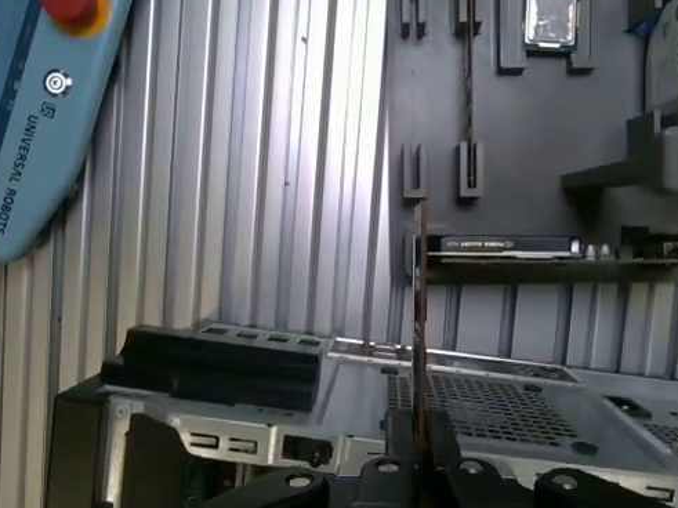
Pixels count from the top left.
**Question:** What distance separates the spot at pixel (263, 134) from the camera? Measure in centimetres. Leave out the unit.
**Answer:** 37.8

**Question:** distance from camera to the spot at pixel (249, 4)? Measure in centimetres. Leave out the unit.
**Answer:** 37.5

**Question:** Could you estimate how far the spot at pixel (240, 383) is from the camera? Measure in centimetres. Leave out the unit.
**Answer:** 23.4

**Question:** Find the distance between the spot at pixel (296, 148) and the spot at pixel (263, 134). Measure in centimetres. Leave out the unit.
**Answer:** 2.5

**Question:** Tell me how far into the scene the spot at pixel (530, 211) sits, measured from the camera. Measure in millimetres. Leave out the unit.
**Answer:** 360

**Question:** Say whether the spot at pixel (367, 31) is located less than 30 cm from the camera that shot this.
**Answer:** No

